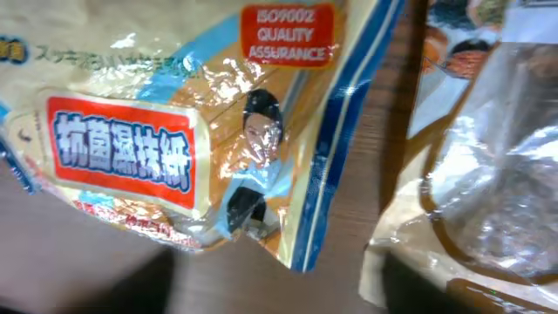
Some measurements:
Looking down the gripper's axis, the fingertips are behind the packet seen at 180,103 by 3.8 centimetres.
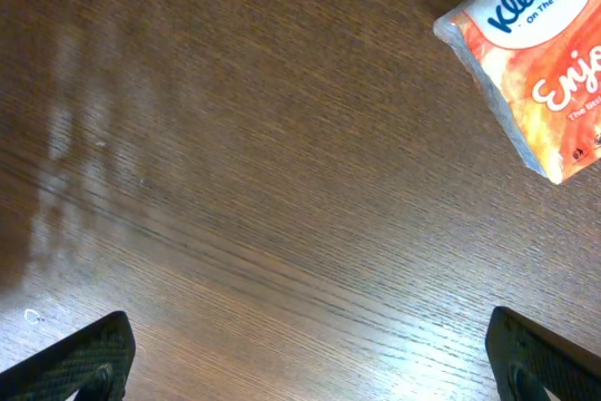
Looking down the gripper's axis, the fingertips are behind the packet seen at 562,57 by 5.4 centimetres.
